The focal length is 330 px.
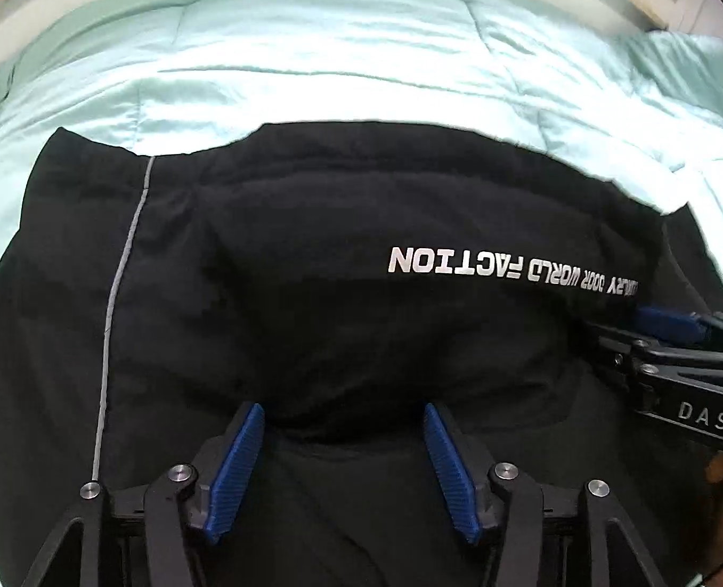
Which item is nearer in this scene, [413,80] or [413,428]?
[413,428]

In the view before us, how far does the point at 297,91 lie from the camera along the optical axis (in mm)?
227

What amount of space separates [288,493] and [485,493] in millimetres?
70

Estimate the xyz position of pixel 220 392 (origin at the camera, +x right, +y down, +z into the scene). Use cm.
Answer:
(-5.3, 3.7, 11.2)

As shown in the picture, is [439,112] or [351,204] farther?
[439,112]

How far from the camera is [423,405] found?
0.369 feet

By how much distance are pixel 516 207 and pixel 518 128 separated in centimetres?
19.0

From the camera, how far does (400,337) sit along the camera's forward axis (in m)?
0.105

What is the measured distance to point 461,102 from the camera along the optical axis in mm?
246

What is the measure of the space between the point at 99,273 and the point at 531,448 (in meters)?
0.210

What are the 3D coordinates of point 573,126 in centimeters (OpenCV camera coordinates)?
(22.6, -18.4, 26.4)

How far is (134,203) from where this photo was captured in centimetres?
13.6

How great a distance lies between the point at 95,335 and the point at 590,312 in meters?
0.231

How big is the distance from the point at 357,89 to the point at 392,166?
0.556ft

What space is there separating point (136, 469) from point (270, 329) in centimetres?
8.2

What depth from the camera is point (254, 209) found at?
0.339ft

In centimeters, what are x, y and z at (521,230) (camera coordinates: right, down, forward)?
(6.2, -2.5, 11.5)

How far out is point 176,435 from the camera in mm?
102

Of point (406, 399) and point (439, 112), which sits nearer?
point (406, 399)

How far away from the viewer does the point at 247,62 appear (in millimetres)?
235

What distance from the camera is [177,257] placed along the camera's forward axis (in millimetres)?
124
